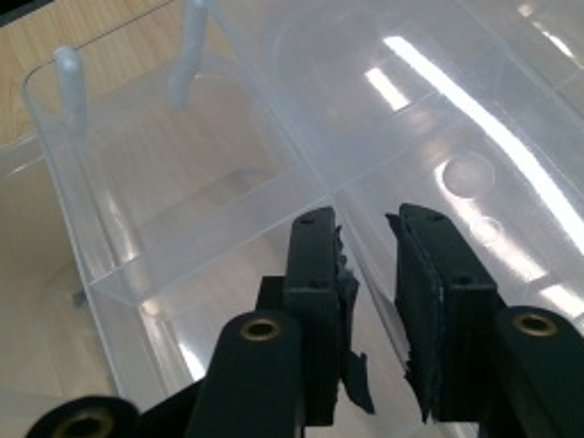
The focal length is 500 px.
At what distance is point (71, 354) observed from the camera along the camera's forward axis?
0.311m

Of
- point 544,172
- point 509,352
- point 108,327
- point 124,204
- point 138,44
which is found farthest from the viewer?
point 138,44

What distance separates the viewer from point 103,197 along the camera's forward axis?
0.350 meters

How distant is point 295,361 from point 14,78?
44.1 cm

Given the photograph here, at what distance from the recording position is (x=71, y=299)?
326 millimetres

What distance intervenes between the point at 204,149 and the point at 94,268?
0.107 meters

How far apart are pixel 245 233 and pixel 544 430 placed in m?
0.274

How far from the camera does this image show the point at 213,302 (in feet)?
1.004

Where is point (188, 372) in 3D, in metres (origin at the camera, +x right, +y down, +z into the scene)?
(-0.059, 0.089, 0.291)

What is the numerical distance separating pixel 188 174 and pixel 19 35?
0.735 feet

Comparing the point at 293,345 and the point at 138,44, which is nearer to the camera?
the point at 293,345

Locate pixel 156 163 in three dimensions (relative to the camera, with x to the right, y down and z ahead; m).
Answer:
(-0.095, -0.040, 0.357)

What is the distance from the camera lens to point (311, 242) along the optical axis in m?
0.092

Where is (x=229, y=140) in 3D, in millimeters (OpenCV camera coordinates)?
(-44, -56, 353)

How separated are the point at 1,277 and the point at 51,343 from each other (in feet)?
0.216

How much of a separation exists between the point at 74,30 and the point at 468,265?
44.1cm

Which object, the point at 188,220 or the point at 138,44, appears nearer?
the point at 188,220

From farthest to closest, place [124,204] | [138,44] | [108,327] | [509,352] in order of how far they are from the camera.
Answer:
1. [138,44]
2. [124,204]
3. [108,327]
4. [509,352]

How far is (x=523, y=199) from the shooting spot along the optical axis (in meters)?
0.282

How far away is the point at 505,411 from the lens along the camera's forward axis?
0.068 metres

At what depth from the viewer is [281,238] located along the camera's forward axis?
31.3cm

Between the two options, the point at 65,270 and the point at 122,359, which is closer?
the point at 122,359

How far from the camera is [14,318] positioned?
0.330m
